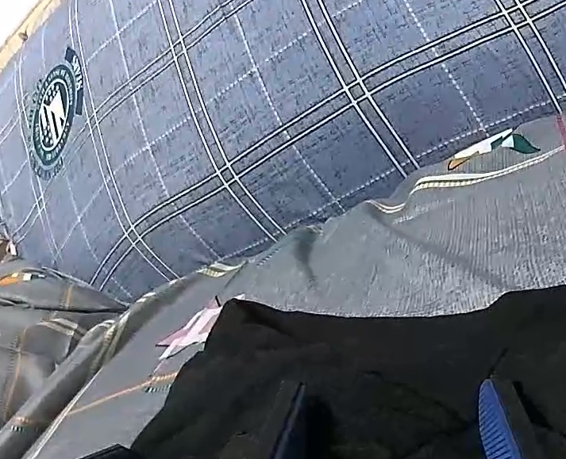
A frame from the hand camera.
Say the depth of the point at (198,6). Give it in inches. 19.2 inches
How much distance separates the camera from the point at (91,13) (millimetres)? 570 millimetres
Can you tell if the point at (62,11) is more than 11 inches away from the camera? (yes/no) yes
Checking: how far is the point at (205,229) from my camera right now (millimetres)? 524 millimetres
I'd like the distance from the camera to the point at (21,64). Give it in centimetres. 66.0 centimetres
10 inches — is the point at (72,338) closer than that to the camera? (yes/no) no
